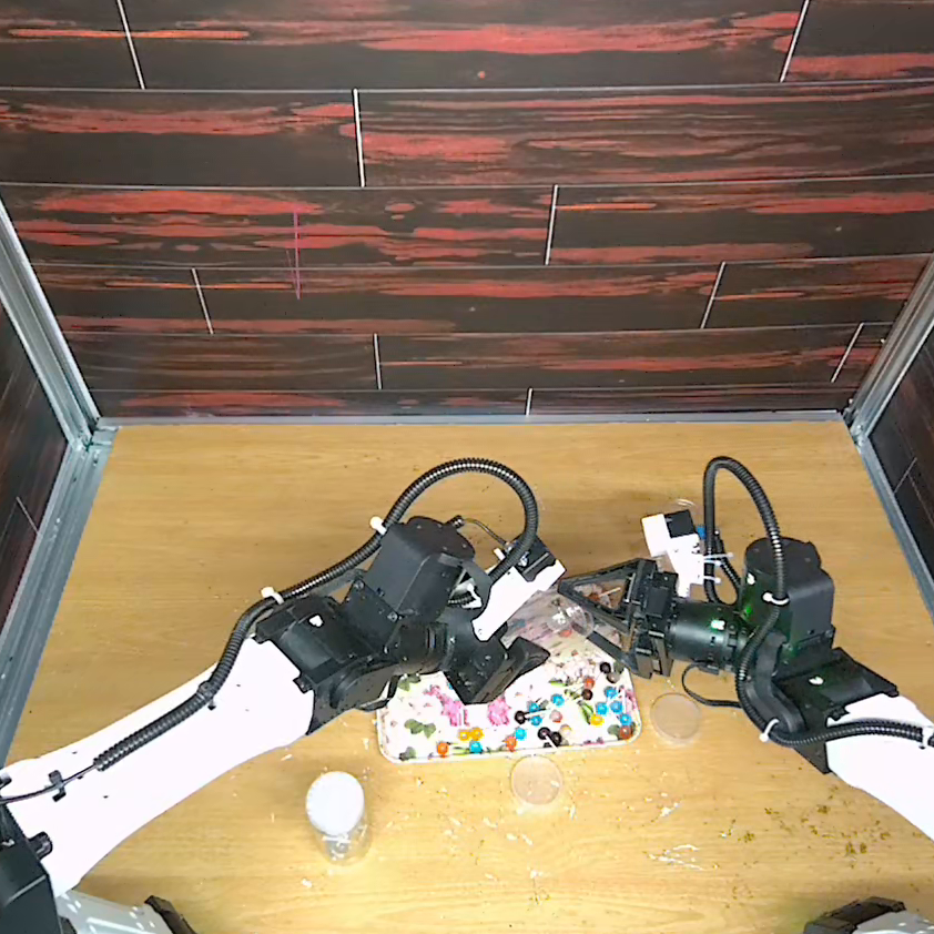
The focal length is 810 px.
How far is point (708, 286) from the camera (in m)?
1.061
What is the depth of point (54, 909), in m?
0.433
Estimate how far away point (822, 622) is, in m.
0.635
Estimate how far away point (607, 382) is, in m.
1.192
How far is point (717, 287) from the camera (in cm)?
106.5
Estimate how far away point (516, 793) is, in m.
0.867
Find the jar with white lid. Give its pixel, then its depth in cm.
(335, 800), 76.2 cm
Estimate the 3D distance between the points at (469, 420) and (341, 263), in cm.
31.6
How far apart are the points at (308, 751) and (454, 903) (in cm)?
22.2
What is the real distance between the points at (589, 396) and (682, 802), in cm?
58.7
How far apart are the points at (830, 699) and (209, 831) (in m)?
0.620
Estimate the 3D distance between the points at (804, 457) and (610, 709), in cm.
51.1
